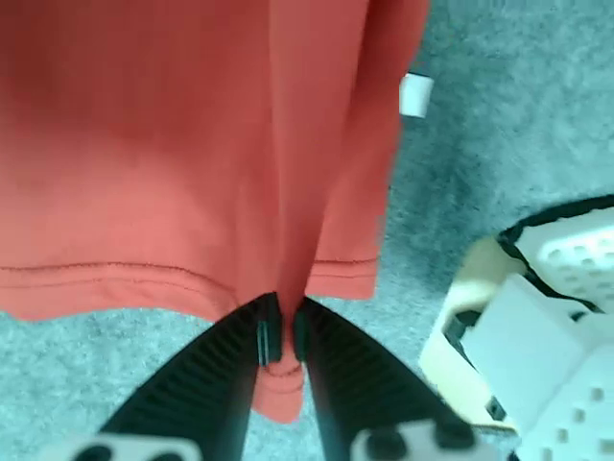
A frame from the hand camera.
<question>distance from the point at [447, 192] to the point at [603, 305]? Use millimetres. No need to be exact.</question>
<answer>93 mm</answer>
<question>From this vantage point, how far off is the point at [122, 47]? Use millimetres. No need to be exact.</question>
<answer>133 mm</answer>
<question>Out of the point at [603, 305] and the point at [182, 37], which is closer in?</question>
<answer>the point at [182, 37]</answer>
